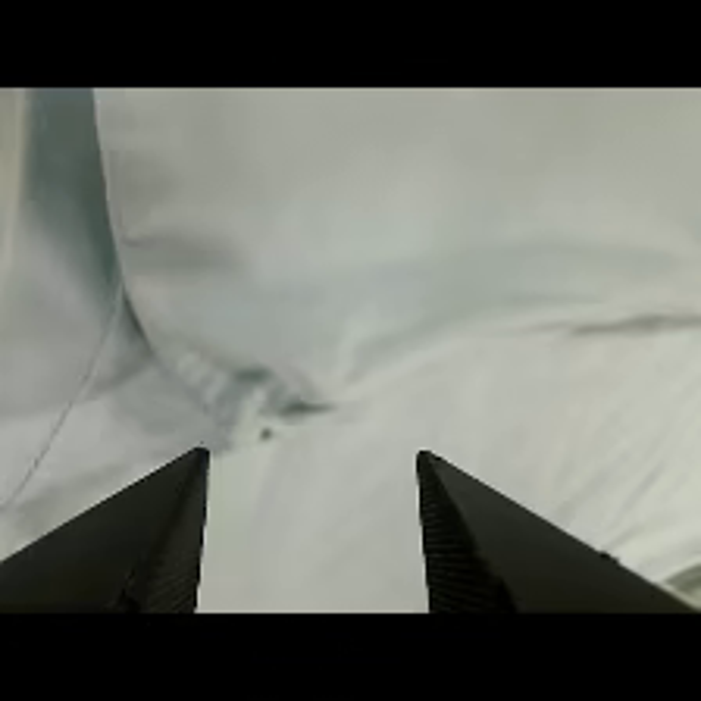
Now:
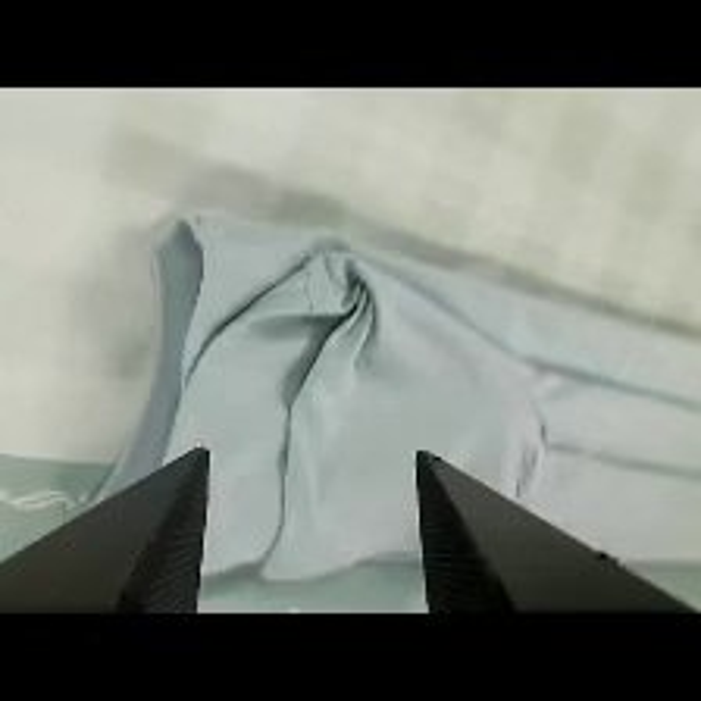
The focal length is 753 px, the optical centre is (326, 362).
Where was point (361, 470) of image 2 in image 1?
[500, 236]
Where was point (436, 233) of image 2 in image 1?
out of view
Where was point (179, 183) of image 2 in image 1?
out of view
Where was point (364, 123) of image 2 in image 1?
out of view
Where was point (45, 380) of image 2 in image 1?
out of view
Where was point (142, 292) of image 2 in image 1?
out of view
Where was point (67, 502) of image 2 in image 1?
out of view
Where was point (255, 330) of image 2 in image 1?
out of view
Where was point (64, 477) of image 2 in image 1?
out of view
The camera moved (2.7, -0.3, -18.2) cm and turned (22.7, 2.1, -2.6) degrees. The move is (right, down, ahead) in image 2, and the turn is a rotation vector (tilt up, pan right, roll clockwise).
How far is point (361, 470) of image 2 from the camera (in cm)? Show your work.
In image 1: (500, 236)
Lens distortion: small
Corrected for the turn = (500, 236) rotated by (-22.7, -2.1, 2.6) degrees = (472, 546)
Disparity in x = 472 - 361 = 111 px
Pixels from centre = 472 - 326 = 146 px
Depth = (focal length * move right - pixels from centre * move ahead) / disparity = (753 * 2.7 - 146 * (-18.2)) / 111 = (2033.1 - (-2657.2)) / 111 = 4690.3 / 111 = 42.3 cm
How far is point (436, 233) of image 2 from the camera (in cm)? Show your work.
In image 1: out of view, so can't triangulate
Depth ~ 40.0 cm
